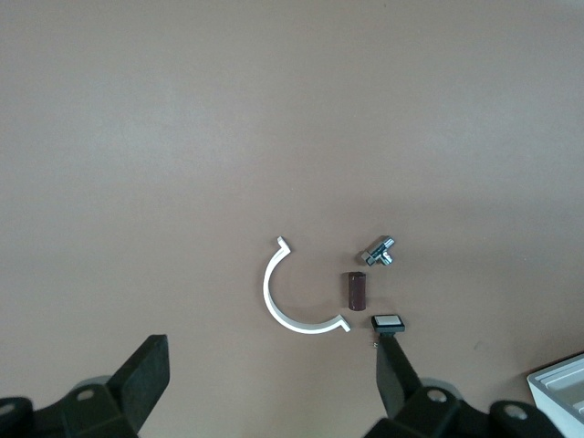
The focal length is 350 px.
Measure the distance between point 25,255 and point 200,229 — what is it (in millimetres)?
300

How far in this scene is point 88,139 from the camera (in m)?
0.562

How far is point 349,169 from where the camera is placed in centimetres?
58.2

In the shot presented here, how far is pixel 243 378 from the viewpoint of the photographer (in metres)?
0.640

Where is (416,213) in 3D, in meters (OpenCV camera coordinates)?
(0.206, -0.015, 0.598)

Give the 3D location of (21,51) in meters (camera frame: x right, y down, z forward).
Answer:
(-0.417, -0.262, 0.537)

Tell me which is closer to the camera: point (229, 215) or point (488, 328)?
point (229, 215)

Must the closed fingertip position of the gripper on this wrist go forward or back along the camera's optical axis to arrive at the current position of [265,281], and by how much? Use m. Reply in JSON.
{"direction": "forward", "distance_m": 0.431}

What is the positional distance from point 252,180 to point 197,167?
9.1 centimetres

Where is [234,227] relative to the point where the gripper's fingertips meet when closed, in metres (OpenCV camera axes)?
(-0.090, -0.054, 0.429)

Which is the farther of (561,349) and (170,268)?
(561,349)

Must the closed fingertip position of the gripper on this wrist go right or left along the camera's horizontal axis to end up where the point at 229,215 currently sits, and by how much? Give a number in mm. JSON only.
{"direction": "left", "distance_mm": 98}

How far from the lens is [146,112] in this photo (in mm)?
558

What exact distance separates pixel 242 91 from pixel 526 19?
0.461 m

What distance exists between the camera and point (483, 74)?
0.562 metres

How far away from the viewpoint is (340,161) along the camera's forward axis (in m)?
0.580

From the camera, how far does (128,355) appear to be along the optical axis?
626mm

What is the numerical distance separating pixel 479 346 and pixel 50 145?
2.669ft

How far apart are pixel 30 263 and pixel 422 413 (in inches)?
27.24

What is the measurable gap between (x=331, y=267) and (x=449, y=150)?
10.90 inches

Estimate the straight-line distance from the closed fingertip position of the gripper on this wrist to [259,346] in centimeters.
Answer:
49.5

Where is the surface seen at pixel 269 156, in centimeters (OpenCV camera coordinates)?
(-4.1, -10.8, 57.5)

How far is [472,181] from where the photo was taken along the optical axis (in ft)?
1.940

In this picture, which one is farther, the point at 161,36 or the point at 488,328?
the point at 488,328

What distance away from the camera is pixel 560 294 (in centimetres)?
63.1
